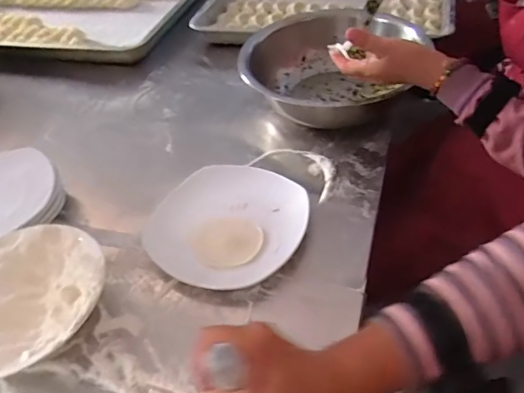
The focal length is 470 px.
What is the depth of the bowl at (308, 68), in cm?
74.8
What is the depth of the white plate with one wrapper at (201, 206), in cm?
56.9
